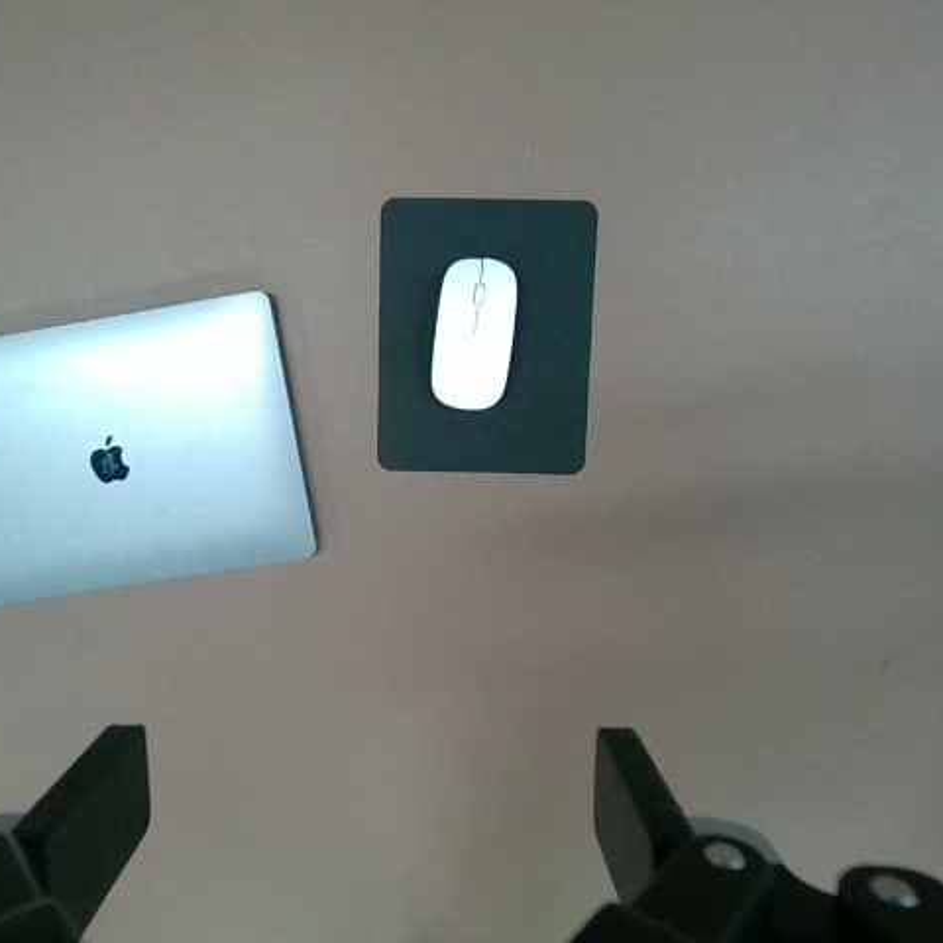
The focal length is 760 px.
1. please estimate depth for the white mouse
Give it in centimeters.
56.7
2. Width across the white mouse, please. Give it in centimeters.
5.6
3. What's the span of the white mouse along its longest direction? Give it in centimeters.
11.4
